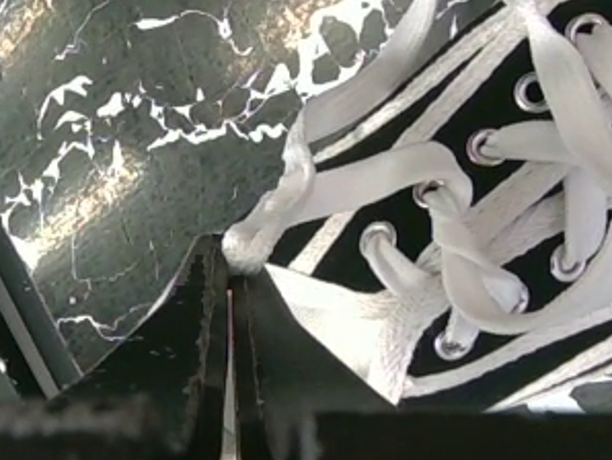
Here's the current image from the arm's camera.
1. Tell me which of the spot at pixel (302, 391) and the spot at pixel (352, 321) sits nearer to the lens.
spot at pixel (302, 391)
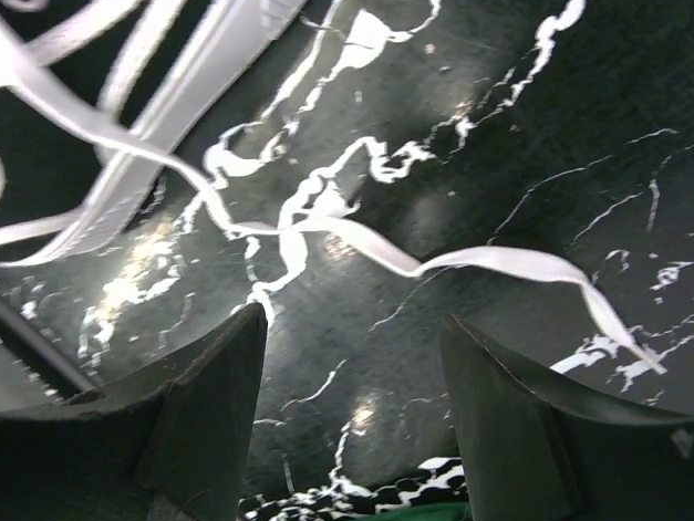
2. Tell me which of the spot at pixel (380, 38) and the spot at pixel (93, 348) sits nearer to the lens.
spot at pixel (380, 38)
